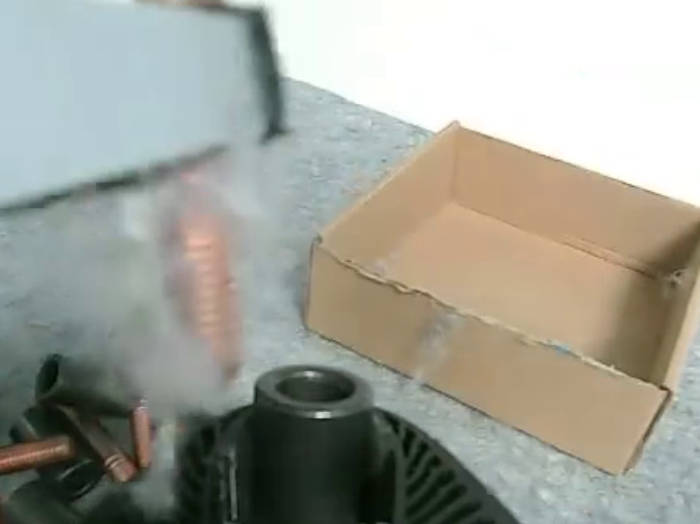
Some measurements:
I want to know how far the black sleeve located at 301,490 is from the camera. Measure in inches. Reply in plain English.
Maybe 4.1 in.

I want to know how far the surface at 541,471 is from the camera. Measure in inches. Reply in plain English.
Maybe 11.2 in.

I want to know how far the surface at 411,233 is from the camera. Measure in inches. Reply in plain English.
Maybe 15.7 in.

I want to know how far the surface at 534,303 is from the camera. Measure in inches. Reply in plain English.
Maybe 14.4 in.

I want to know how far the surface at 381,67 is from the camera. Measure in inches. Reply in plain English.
Maybe 20.5 in.

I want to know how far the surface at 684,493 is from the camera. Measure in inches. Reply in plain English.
Maybe 11.2 in.

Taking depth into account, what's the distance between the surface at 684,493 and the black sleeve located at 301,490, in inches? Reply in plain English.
Looks like 9.2 in.

